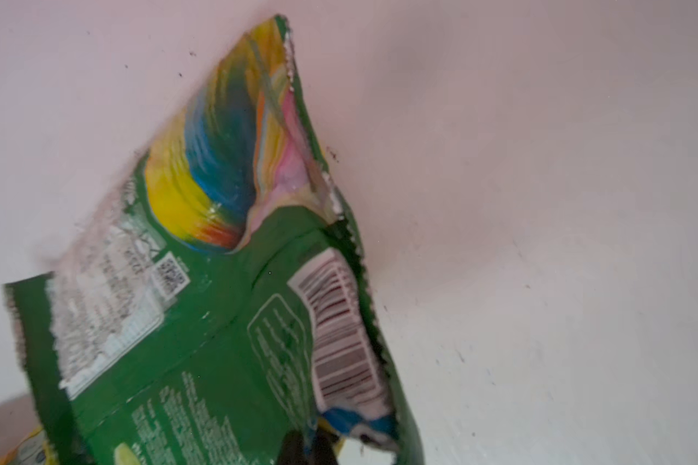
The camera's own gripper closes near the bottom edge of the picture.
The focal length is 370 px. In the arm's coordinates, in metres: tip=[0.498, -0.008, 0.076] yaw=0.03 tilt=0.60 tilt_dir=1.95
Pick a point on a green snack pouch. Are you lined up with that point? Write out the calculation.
Green snack pouch: pixel (198, 334)
Going straight down, the gripper lands at: (336, 387)
Error right in the image ~ -0.045 m
Error up in the image ~ 0.022 m
Image right, in the arm's axes = (cos(yaw), sin(yaw)) = (cos(0.03), sin(0.03)) = (1.000, 0.030)
Image up, in the arm's axes = (-sin(yaw), cos(yaw)) = (-0.030, 1.000)
Move = error right * image right + error up * image up = -0.045 * (1.000, 0.030) + 0.022 * (-0.030, 1.000) = (-0.046, 0.021) m
New position = tip + move = (0.498, -0.008) + (-0.046, 0.021) = (0.452, 0.013) m
Distance to move = sqrt((-0.046)**2 + 0.021**2) = 0.051 m
Lined up (within 0.02 m)? 0.051 >= 0.02, so no
